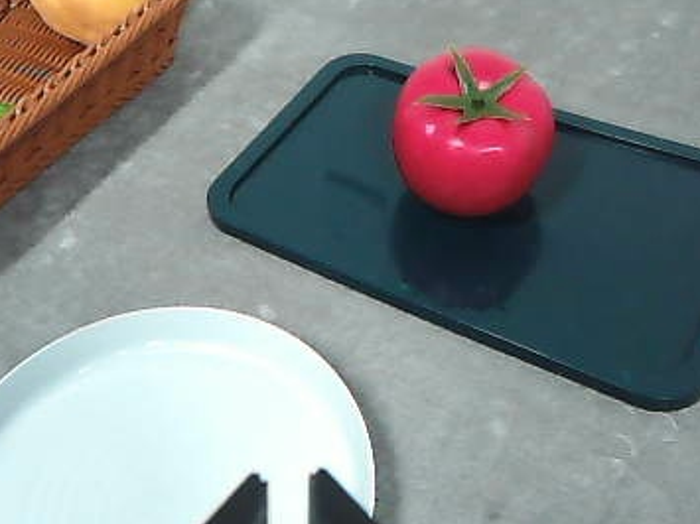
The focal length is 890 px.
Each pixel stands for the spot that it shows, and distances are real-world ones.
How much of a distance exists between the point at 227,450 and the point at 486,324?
0.13 metres

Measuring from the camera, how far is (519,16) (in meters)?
0.59

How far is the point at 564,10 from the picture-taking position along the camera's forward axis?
1.943 ft

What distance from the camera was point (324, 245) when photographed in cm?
46.0

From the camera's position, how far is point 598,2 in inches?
23.42

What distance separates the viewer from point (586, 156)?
494 millimetres

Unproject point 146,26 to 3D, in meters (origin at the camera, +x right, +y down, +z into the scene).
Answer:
(-0.115, -0.133, 0.500)

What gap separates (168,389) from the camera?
40.0 cm

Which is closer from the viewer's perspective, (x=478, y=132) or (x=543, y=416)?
(x=543, y=416)

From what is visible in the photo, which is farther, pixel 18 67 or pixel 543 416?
pixel 18 67

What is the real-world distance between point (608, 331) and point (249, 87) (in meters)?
0.27

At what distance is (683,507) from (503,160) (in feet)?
0.55

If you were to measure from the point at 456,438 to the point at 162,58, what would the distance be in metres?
0.31

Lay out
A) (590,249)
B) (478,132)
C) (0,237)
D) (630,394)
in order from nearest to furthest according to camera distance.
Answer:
(630,394)
(478,132)
(590,249)
(0,237)

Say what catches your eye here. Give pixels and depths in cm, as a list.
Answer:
- tomato (472, 131): 42.2 cm

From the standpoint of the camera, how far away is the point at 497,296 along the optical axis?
1.413 ft

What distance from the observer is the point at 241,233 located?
0.47 meters

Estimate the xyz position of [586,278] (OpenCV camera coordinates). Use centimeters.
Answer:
(11.3, 0.8, 43.6)
